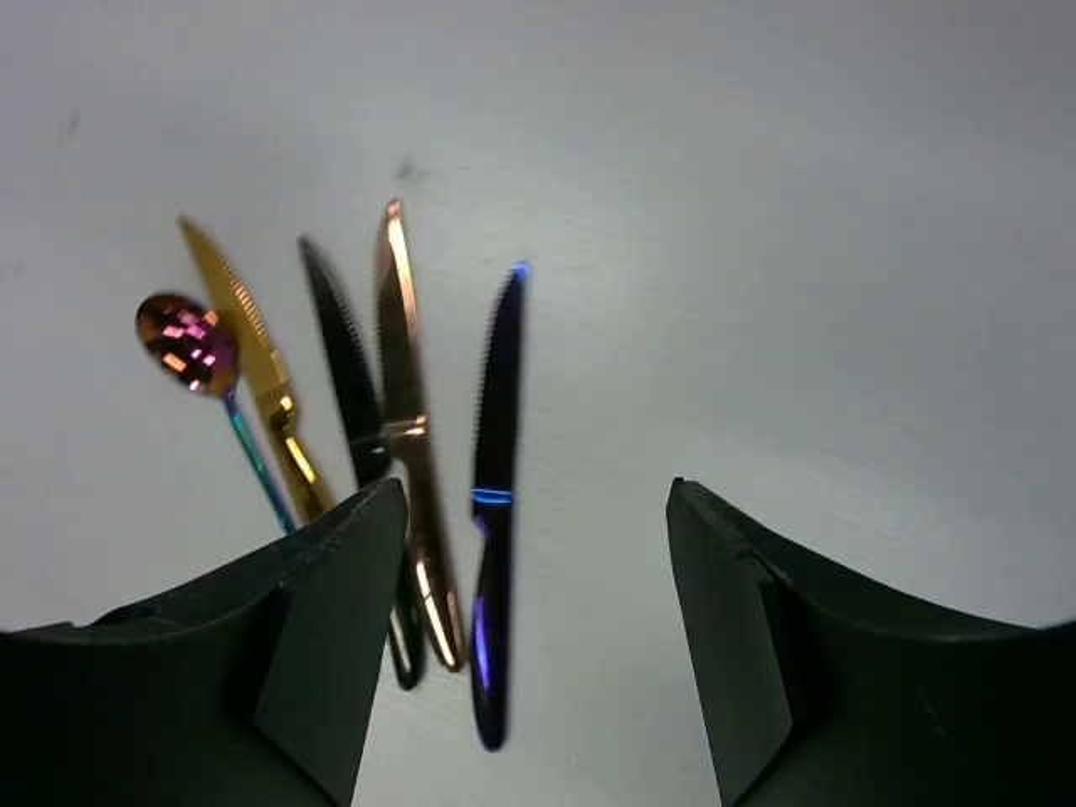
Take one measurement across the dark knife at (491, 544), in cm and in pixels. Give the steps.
Physical size ≈ 20.8 cm
Opposite edges: (482, 743), (504, 286)
Size in pixels = √((504 − 482)² + (743 − 286)²) = 458 px
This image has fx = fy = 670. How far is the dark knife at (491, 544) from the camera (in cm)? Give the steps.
Distance from the camera = focal length × physical size / size in pixels = 670 × 20.8 / 458 = 30.4 cm
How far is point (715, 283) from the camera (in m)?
0.288
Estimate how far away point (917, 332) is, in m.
0.271
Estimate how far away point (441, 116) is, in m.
0.319
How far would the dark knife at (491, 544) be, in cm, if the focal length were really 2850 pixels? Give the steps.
Distance from the camera = focal length × physical size / size in pixels = 2850 × 20.8 / 458 = 129.4 cm
